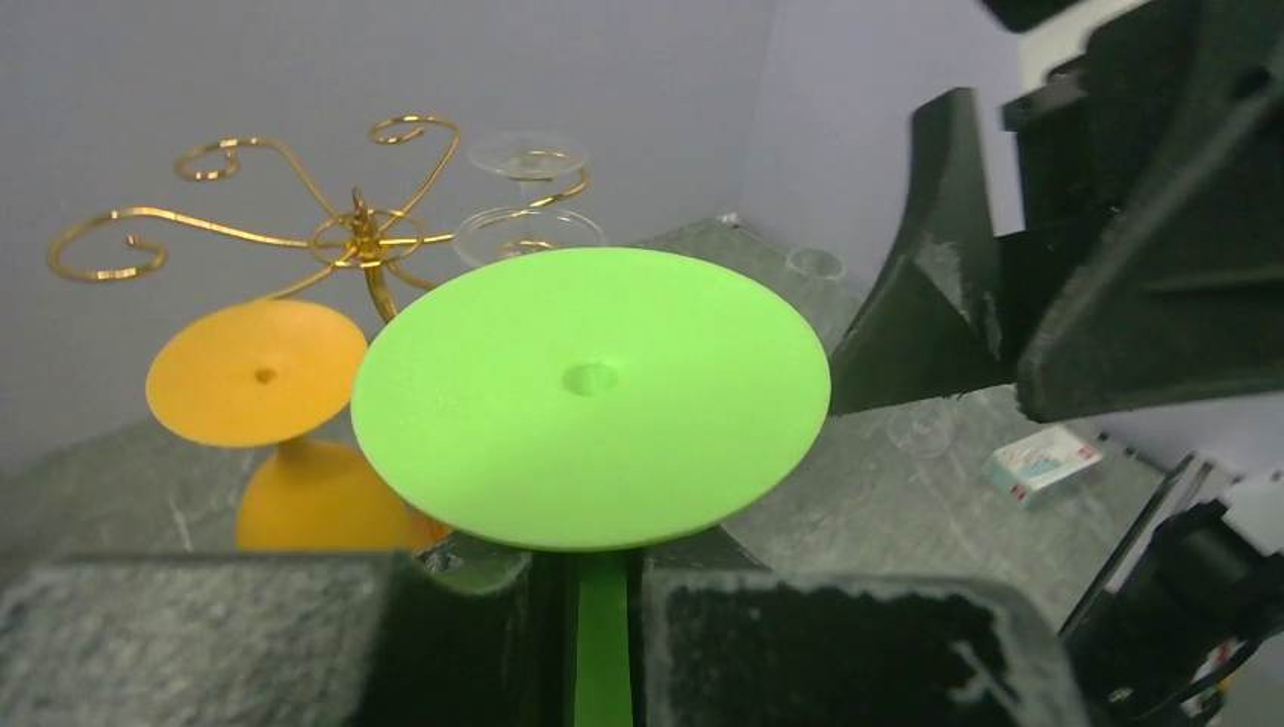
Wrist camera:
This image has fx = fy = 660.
**Question:** Judging by the image, how wide do you think the small white box is?
A. 5.5 centimeters B. 10.4 centimeters
**Answer:** A

